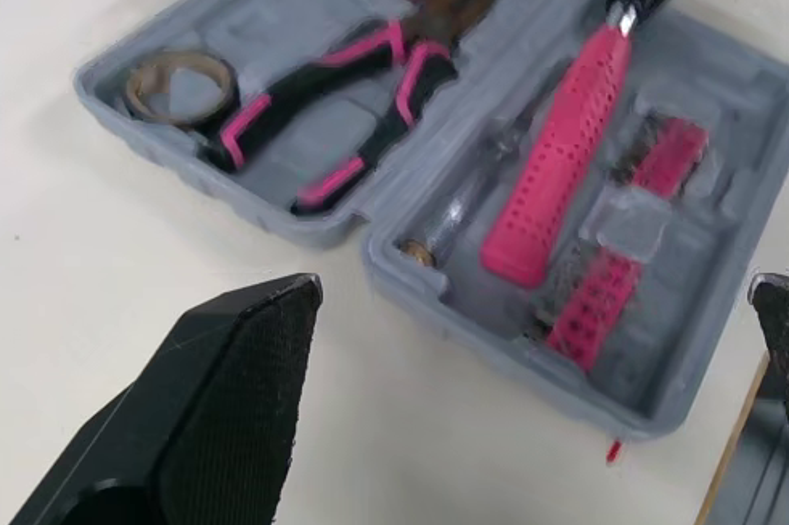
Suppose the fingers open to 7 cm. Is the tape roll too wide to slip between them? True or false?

False.

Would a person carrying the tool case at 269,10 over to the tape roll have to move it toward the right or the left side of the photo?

Left.

